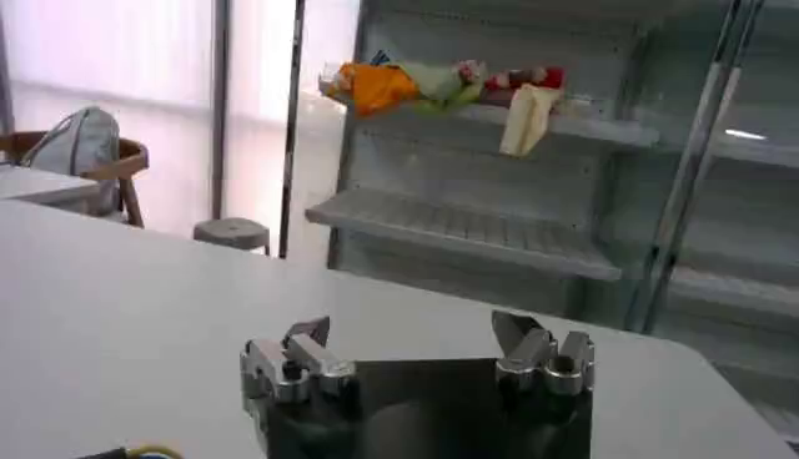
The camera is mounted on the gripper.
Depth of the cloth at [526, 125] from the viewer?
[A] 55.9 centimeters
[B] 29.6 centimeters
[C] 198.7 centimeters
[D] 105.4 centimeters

[D]

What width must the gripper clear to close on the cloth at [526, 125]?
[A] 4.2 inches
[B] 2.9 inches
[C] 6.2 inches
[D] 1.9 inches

[A]

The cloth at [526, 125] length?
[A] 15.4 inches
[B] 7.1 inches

[B]

